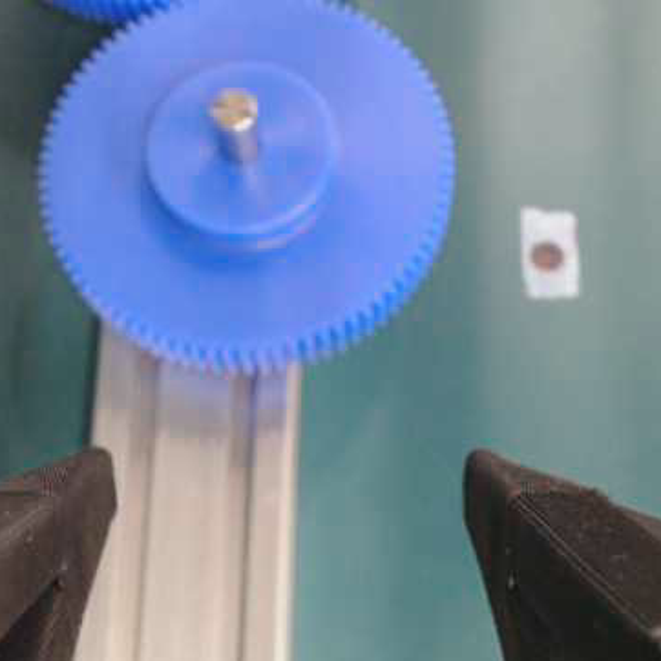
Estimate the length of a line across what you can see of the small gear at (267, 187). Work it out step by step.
Actual size: about 12.1 cm
Edge pixels: (41, 187), (451, 187)
Apparent size = 451 - 41 = 410 px
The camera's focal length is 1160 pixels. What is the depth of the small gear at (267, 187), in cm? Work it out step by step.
Distance from the camera = focal length * actual size / apparent size = 1160 * 12.1 / 410 = 34.2 cm
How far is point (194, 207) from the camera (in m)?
0.326
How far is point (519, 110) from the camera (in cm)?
40.3
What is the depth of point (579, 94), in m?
0.405
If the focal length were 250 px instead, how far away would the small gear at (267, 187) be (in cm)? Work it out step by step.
Distance from the camera = focal length * actual size / apparent size = 250 * 12.1 / 410 = 7.4 cm
